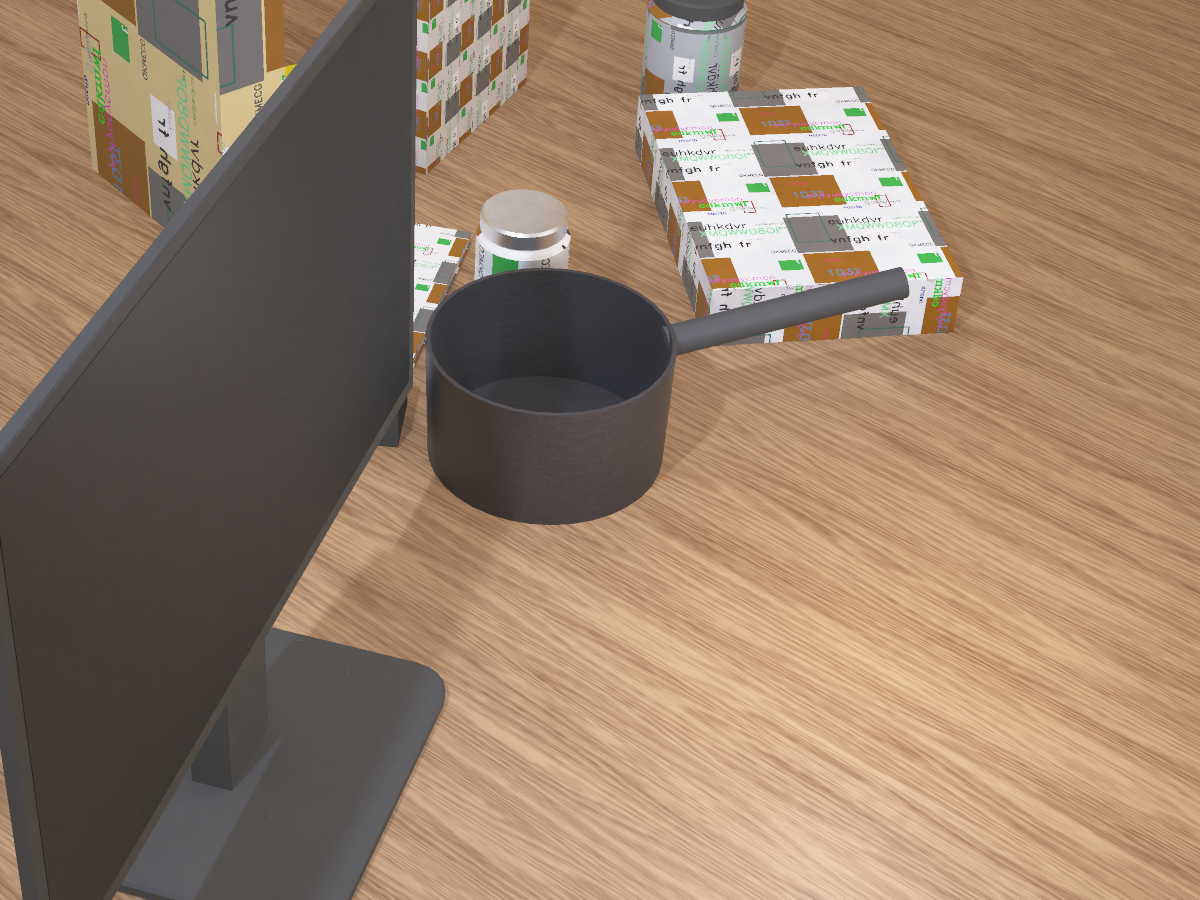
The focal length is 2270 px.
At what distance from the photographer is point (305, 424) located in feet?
4.147

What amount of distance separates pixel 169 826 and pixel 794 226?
71.2 cm

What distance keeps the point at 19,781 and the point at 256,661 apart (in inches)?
12.82

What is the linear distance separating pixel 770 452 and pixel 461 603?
0.271 metres

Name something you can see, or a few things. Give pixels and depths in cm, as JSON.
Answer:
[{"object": "box", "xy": [792, 207], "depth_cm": 176.2}]

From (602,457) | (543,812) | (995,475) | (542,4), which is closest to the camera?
(543,812)

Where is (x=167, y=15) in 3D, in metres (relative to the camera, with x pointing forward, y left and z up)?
(1.642, 0.312, 0.314)

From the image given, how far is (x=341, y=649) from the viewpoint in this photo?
140.9 centimetres

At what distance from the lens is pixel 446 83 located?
1.843m

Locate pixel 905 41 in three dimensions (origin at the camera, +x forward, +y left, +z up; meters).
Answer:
(2.095, -0.281, 0.376)

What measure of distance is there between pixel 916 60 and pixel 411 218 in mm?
823

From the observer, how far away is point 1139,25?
214.8 cm

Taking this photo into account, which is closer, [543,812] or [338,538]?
[543,812]

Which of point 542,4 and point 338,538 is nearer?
point 338,538

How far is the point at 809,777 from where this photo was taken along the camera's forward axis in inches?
53.60

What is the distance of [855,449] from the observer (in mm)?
1614

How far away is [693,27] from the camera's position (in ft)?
6.229

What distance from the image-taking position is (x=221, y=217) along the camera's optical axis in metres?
1.069
